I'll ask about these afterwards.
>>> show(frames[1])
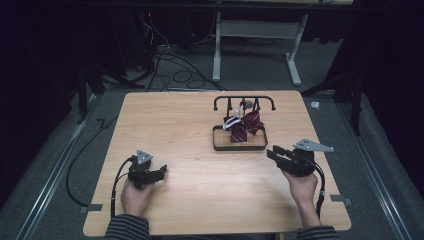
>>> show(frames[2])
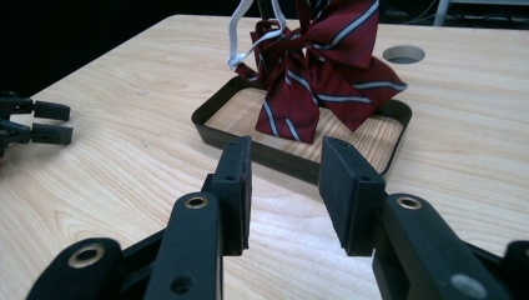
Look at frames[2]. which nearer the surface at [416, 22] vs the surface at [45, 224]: The surface at [45, 224]
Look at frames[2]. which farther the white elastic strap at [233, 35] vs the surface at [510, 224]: The white elastic strap at [233, 35]
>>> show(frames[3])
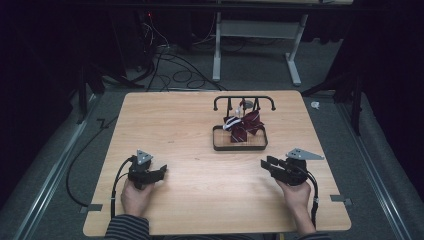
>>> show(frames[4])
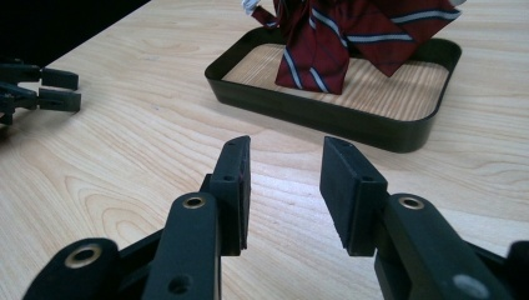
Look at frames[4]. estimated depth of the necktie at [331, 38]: 220 mm
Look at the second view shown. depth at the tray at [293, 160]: 223 mm
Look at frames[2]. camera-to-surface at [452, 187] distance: 207 mm
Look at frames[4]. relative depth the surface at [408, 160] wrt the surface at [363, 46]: -28 mm
